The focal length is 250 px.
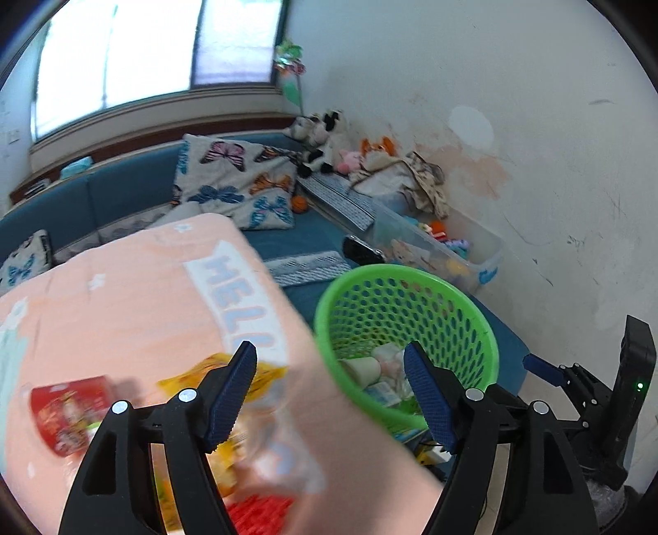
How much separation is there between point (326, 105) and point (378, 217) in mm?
898

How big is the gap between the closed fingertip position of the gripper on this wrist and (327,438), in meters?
0.143

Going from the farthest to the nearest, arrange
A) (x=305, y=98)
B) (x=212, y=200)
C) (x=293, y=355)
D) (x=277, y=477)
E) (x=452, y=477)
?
(x=305, y=98) > (x=212, y=200) > (x=293, y=355) > (x=277, y=477) > (x=452, y=477)

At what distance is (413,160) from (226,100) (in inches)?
56.32

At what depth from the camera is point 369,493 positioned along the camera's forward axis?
0.169 meters

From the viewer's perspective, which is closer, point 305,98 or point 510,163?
point 510,163

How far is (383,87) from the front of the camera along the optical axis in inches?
35.30

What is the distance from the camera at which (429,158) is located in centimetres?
87.3

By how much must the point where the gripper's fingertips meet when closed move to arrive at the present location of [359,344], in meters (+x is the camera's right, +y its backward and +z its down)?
(0.065, -0.373, 0.096)

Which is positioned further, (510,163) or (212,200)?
(212,200)

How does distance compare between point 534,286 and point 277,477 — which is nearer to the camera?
point 277,477

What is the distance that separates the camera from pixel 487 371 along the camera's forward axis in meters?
0.281

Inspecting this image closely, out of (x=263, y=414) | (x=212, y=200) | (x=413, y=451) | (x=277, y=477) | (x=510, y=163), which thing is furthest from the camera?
(x=212, y=200)

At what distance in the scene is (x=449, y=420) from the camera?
2.53 inches

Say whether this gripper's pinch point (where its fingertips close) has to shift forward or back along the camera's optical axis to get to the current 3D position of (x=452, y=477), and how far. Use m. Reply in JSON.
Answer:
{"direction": "back", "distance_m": 0.090}

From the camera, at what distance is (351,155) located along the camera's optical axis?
1.078 m

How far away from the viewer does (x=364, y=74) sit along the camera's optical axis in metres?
0.940

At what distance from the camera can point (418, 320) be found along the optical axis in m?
0.450

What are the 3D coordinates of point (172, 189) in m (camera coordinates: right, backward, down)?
(-0.713, -0.951, -0.416)

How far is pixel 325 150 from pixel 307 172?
0.147 metres

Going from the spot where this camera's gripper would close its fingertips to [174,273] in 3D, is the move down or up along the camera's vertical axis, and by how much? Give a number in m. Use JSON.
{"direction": "up", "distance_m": 0.045}

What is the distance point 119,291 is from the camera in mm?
301

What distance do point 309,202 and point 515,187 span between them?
953mm

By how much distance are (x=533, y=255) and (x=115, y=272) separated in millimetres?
1108

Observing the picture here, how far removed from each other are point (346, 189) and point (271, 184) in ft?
1.161

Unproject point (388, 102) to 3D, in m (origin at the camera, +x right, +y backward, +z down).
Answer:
(0.272, -0.912, -0.800)

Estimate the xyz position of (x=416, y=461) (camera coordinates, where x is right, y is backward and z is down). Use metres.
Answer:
(0.091, -0.199, 0.186)
